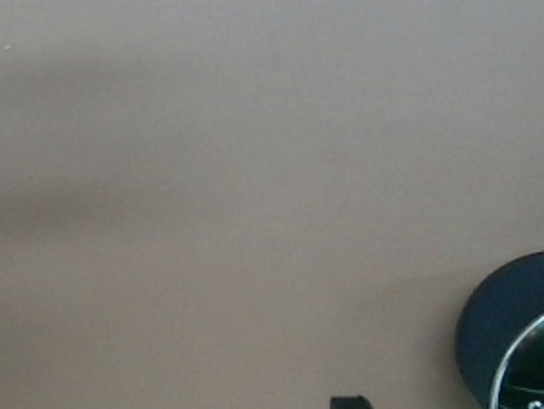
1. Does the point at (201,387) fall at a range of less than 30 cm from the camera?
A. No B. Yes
A. No
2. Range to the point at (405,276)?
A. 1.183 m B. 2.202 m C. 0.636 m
C. 0.636 m
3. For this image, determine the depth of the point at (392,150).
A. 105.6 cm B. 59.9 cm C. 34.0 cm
B. 59.9 cm
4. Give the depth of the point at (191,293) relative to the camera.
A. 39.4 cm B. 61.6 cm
B. 61.6 cm
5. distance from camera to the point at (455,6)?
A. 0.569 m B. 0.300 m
A. 0.569 m
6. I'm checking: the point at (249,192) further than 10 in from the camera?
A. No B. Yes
B. Yes
